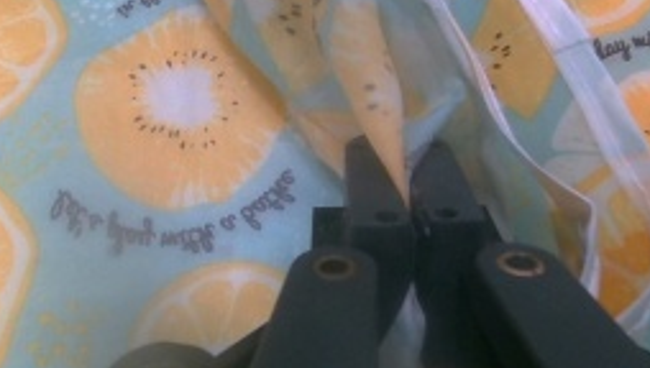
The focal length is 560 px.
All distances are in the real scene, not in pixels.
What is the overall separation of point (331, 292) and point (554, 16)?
78 mm

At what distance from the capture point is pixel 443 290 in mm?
80

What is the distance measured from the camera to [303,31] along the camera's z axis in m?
0.118

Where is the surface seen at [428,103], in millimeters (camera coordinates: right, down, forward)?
(20, -15, 103)

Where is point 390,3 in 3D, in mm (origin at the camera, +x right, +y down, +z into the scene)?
(13, -36, 107)

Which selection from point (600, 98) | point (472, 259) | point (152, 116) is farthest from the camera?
point (152, 116)

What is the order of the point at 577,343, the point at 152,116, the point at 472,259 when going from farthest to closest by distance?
1. the point at 152,116
2. the point at 472,259
3. the point at 577,343

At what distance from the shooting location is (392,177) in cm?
9.1

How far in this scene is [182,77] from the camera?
0.129 meters

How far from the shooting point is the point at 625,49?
0.114 meters

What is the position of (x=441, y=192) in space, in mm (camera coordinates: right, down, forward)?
(18, 1, 85)

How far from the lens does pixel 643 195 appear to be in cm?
9.7

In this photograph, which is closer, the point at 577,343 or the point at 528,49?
the point at 577,343

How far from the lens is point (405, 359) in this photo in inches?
3.28

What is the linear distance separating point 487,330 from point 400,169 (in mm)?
32

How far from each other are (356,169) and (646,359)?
0.051 m

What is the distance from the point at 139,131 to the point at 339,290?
71 millimetres

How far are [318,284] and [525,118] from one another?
2.43 inches

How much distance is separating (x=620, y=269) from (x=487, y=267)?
0.136 ft

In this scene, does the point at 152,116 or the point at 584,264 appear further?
the point at 152,116

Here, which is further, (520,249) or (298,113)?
(298,113)

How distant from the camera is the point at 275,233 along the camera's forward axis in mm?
110

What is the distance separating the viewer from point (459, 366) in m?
0.079
